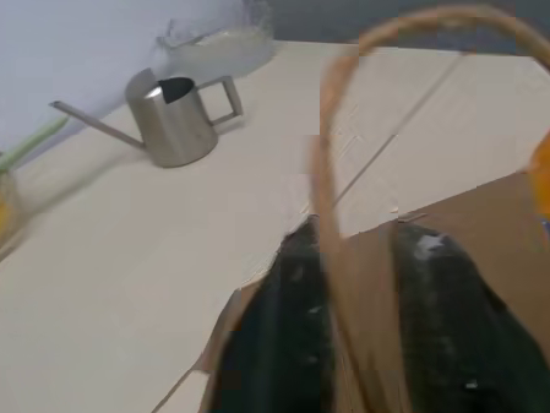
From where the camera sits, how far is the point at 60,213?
47.5 cm

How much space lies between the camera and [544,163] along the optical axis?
0.282 m

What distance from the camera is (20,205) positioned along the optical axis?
0.492 m

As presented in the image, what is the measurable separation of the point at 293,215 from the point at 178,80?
0.199m

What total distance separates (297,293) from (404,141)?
0.381m

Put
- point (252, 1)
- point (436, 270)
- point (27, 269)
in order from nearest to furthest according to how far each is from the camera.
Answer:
point (436, 270)
point (27, 269)
point (252, 1)

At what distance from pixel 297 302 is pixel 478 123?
406 millimetres

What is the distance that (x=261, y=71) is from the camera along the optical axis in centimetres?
65.7

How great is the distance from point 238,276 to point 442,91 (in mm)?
296

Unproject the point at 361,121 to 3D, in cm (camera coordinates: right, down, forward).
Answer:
(8.7, -8.4, 47.9)

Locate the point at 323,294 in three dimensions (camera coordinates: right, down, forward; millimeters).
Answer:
(8, 14, 79)

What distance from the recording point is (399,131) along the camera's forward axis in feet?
1.471

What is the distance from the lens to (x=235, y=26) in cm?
75.6

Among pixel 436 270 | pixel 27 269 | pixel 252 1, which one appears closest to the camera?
pixel 436 270

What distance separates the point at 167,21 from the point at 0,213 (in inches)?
16.07

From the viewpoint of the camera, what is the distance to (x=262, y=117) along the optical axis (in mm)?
541

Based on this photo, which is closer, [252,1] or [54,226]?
[54,226]

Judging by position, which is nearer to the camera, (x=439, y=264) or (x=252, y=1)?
(x=439, y=264)

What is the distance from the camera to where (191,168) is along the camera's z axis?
0.488 metres

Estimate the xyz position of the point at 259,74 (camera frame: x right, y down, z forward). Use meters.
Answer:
(-0.020, -0.177, 0.651)

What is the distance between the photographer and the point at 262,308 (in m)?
0.076

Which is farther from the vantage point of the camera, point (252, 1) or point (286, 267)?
point (252, 1)

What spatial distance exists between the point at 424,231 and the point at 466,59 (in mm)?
515
